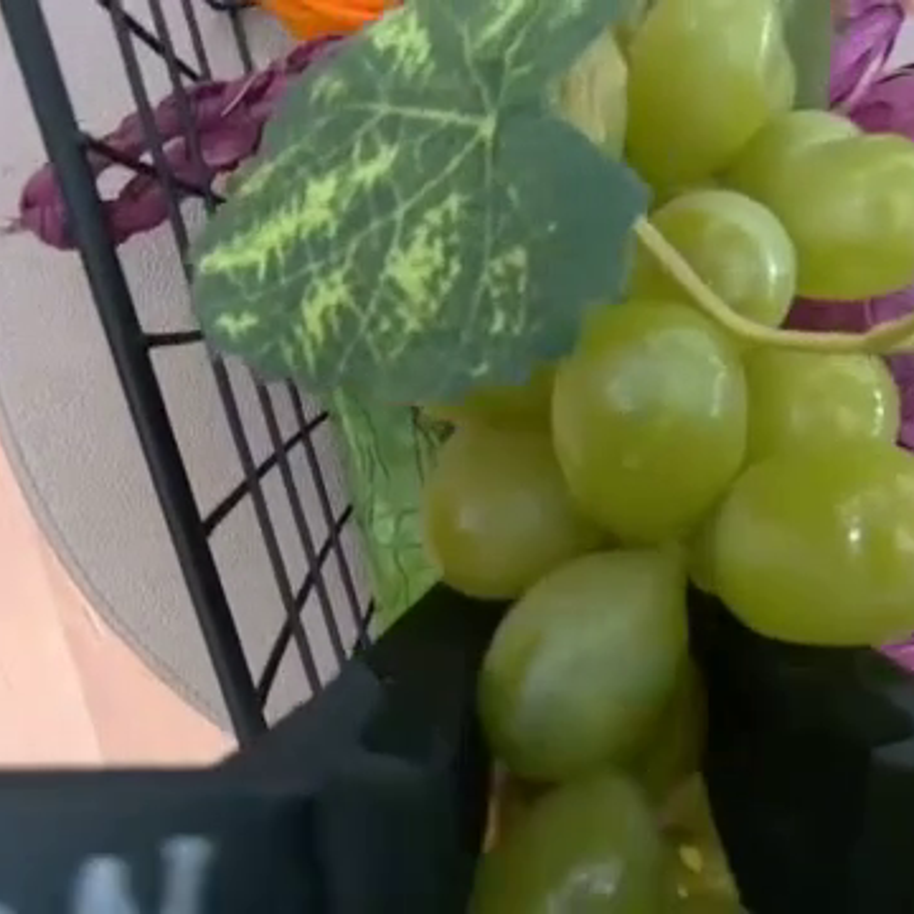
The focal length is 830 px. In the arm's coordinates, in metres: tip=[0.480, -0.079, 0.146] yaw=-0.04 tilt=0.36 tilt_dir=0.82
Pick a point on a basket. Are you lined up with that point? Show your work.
Basket: at (176, 483)
Going straight down, the gripper lands at: (426, 475)
Offset right in the picture ~ -0.055 m
Offset up in the picture ~ 0.013 m
Picture right, in the arm's axes = (cos(yaw), sin(yaw)) = (cos(-0.04), sin(-0.04)) = (0.999, -0.040)
Picture up, in the arm's axes = (-sin(yaw), cos(yaw)) = (0.040, 0.999)
Move = offset right * picture right + offset up * picture up = -0.055 * (0.999, -0.040) + 0.013 * (0.040, 0.999) = (-0.054, 0.015) m
Goal = tip + move = (0.480, -0.079) + (-0.054, 0.015) = (0.426, -0.064) m
Length of the move = sqrt((-0.054)**2 + 0.015**2) = 0.056 m
Lined up (within 0.02 m)? 0.056 >= 0.02, so no
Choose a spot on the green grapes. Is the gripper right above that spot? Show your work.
Green grapes: at (712, 458)
Going straight down, the gripper lands at: (426, 475)
Offset right in the picture ~ 0.002 m
Offset up in the picture ~ 0.021 m
Picture right, in the arm's axes = (cos(yaw), sin(yaw)) = (cos(-0.04), sin(-0.04)) = (0.999, -0.040)
Picture up, in the arm's axes = (-sin(yaw), cos(yaw)) = (0.040, 0.999)
Move = offset right * picture right + offset up * picture up = 0.002 * (0.999, -0.040) + 0.021 * (0.040, 0.999) = (0.003, 0.021) m
Goal = tip + move = (0.480, -0.079) + (0.003, 0.021) = (0.483, -0.058) m
Length of the move = sqrt(0.003**2 + 0.021**2) = 0.021 m
Lined up (within 0.02 m)? 0.021 >= 0.02, so no
